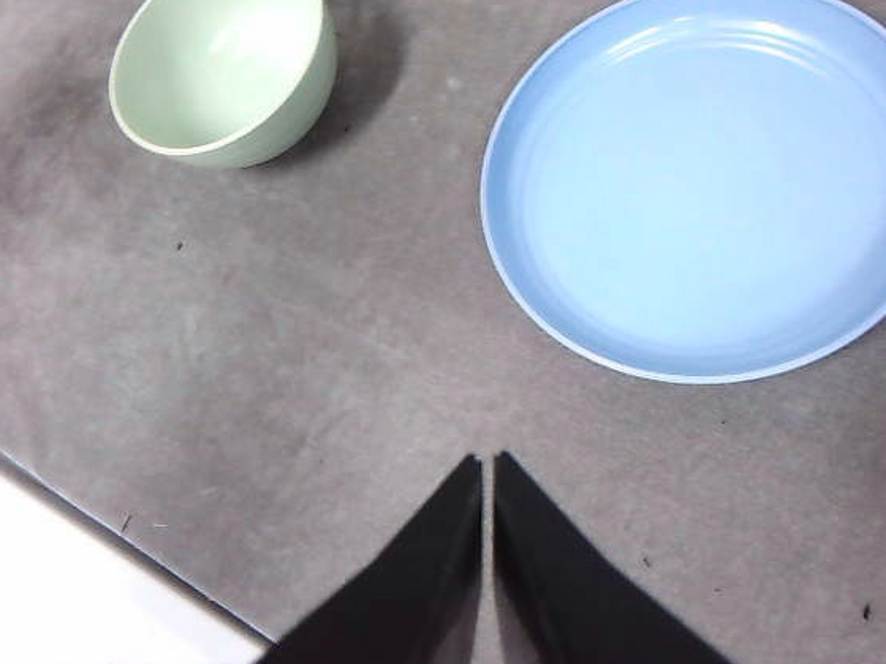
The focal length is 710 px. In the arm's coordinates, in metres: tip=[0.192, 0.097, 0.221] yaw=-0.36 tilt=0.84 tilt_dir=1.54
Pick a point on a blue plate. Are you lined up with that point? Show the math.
Blue plate: at (719, 166)
Going straight down, the gripper lands at: (647, 561)
Gap right in the image ≈ 0.050 m
Gap up in the image ≈ 0.175 m
Image right, in the arm's axes = (cos(yaw), sin(yaw)) = (cos(-0.36), sin(-0.36)) = (0.936, -0.352)
Image up, in the arm's axes = (-sin(yaw), cos(yaw)) = (0.352, 0.936)
Move = gap right · image right + gap up · image up = 0.050 · (0.936, -0.352) + 0.175 · (0.352, 0.936) = (0.108, 0.146) m
Target = tip + move = (0.192, 0.097) + (0.108, 0.146) = (0.300, 0.243) m
Distance to move = √(0.108² + 0.146²) = 0.182 m
Lined up (within 0.02 m)? 0.182 ≥ 0.02, so no
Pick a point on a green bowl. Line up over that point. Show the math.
Green bowl: at (227, 56)
Going straight down, the gripper lands at: (647, 561)
Gap right in the image ≈ -0.221 m
Gap up in the image ≈ 0.289 m
Image right, in the arm's axes = (cos(yaw), sin(yaw)) = (cos(-0.36), sin(-0.36)) = (0.936, -0.352)
Image up, in the arm's axes = (-sin(yaw), cos(yaw)) = (0.352, 0.936)
Move = gap right · image right + gap up · image up = -0.221 · (0.936, -0.352) + 0.289 · (0.352, 0.936) = (-0.105, 0.348) m
Target = tip + move = (0.192, 0.097) + (-0.105, 0.348) = (0.087, 0.445) m
Distance to move = √((-0.105)² + 0.348²) = 0.363 m
Lined up already (within 0.02 m)? 0.363 ≥ 0.02, so no
